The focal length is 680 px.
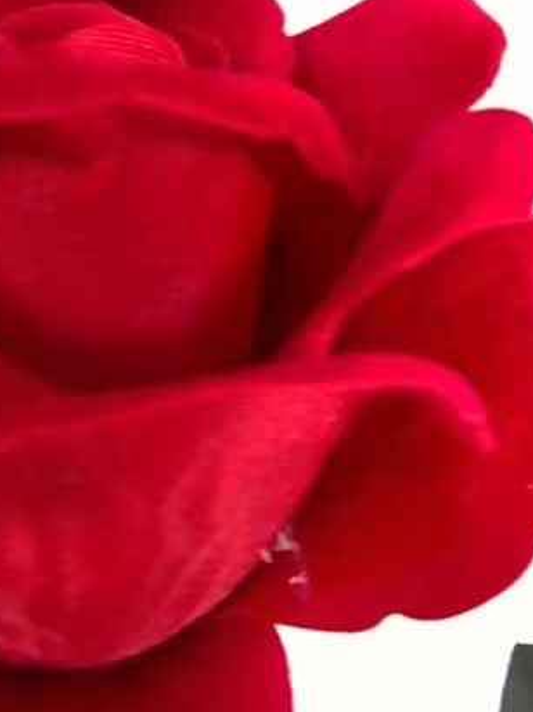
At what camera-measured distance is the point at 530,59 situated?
0.088 meters

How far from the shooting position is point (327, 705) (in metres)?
0.129

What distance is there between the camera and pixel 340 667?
12.6 centimetres

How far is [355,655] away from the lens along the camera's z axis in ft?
0.410

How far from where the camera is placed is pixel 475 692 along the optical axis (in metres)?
0.128

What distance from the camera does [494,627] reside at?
123 mm
